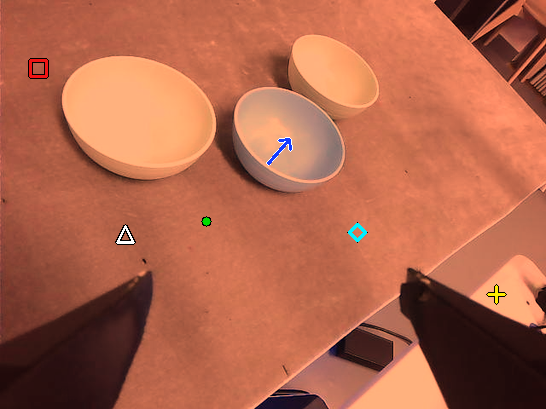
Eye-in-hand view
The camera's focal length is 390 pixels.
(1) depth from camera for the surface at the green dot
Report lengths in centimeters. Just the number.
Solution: 39.8
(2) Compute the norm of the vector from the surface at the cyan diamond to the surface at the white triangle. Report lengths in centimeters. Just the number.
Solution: 26.5
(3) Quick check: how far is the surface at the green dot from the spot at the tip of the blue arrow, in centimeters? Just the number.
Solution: 16.4
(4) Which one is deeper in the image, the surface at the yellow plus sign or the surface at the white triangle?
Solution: surface at the yellow plus sign
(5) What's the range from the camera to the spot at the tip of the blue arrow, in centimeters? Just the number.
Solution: 49.4
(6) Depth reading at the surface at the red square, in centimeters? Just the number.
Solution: 41.2
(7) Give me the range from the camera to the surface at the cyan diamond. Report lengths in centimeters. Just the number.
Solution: 47.5
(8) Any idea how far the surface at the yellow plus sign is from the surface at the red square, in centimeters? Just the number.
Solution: 62.2
